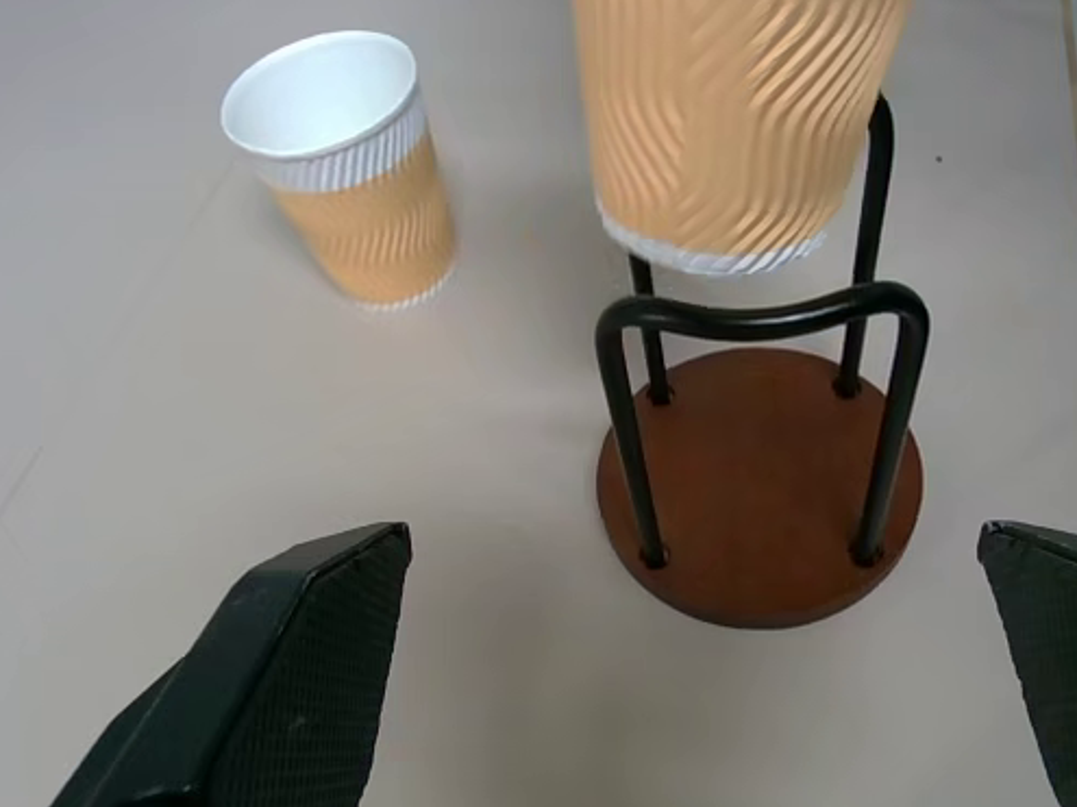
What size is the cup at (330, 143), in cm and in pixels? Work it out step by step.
Actual span ≈ 9.9 cm
Opposite edges: (306, 40), (369, 305)
Span in pixels = √((369 - 306)² + (305 - 40)²) = 272 px
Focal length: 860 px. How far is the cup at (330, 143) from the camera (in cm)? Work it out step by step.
Distance = focal length × actual span / span in pixels = 860 × 9.9 / 272 = 31.3 cm
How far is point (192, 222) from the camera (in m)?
0.40
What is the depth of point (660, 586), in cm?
26.0
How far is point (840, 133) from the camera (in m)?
0.16
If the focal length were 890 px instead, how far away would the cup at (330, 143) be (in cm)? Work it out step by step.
Distance = focal length × actual span / span in pixels = 890 × 9.9 / 272 = 32.4 cm
